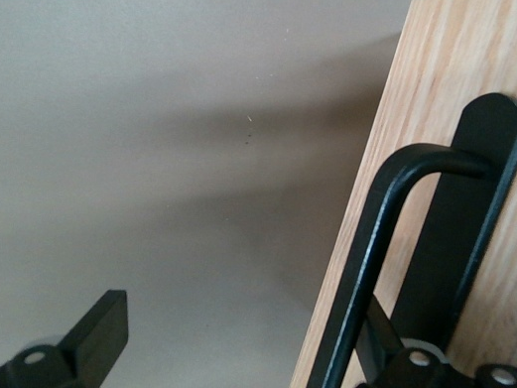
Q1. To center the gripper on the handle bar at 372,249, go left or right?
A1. right

